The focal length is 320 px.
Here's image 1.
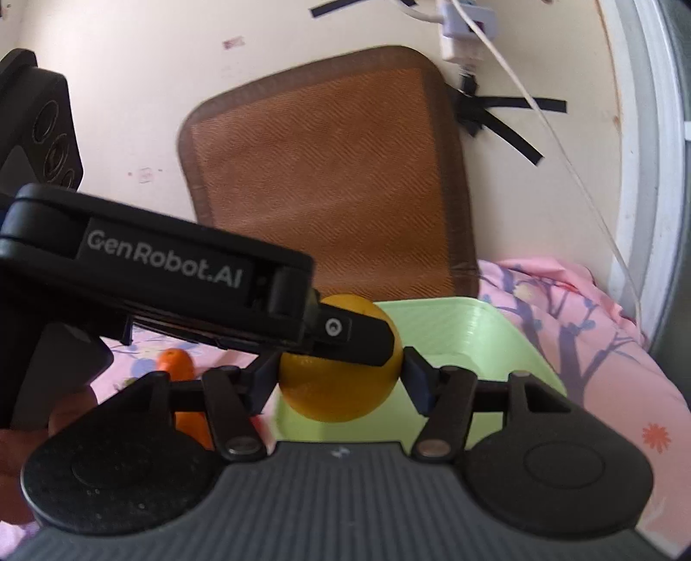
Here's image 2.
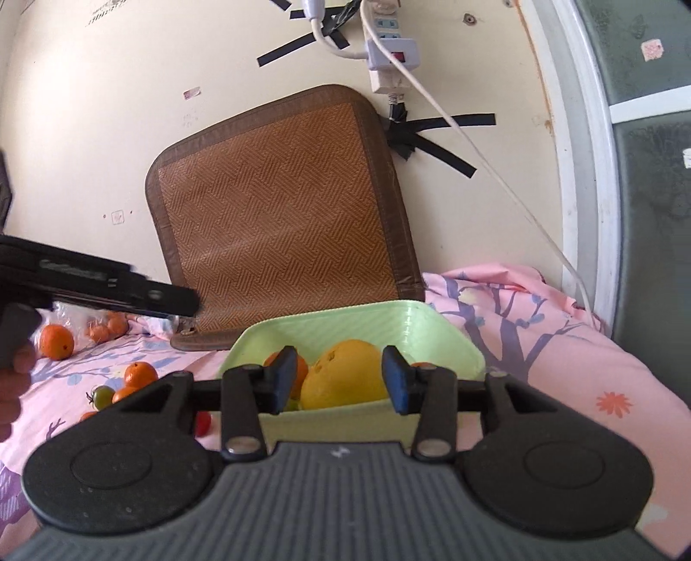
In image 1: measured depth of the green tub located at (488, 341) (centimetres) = 25
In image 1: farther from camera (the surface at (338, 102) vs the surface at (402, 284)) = surface at (402, 284)
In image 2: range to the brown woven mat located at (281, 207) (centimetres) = 44
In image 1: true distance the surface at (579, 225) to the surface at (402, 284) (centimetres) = 28
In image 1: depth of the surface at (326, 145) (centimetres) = 38
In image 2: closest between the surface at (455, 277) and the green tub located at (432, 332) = green tub located at (432, 332)
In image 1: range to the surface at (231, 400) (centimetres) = 7
